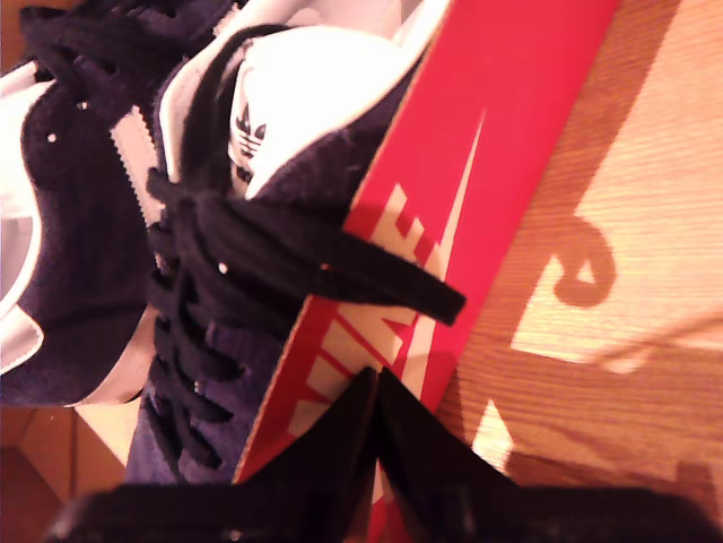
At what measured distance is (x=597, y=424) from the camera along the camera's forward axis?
5.97 inches

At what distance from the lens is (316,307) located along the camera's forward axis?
10.8 centimetres

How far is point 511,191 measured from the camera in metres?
0.163

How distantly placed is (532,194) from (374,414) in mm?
104

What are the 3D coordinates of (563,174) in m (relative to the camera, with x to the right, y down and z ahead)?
(0.066, -0.033, 0.174)

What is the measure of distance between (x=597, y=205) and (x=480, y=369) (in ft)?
0.216

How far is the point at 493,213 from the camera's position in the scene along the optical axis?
0.517ft

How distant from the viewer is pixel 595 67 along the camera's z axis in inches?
6.93

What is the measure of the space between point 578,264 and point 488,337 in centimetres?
3.8

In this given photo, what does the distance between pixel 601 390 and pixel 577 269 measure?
0.124ft

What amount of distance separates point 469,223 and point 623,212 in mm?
52

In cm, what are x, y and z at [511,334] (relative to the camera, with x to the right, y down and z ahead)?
(4.8, 2.1, 17.2)

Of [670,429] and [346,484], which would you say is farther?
[670,429]

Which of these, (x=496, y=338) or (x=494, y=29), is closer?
(x=494, y=29)

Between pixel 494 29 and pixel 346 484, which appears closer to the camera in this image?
pixel 346 484

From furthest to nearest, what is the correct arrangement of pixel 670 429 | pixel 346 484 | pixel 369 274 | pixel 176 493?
pixel 670 429
pixel 369 274
pixel 346 484
pixel 176 493

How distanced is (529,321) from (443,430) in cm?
8.5

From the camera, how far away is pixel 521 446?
162 millimetres

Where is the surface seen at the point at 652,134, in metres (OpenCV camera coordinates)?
(0.089, -0.043, 0.161)

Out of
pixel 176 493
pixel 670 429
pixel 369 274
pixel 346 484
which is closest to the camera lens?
pixel 176 493

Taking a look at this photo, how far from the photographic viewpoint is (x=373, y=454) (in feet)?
0.362

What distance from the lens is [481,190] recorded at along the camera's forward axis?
147 mm

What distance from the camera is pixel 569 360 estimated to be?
0.160m
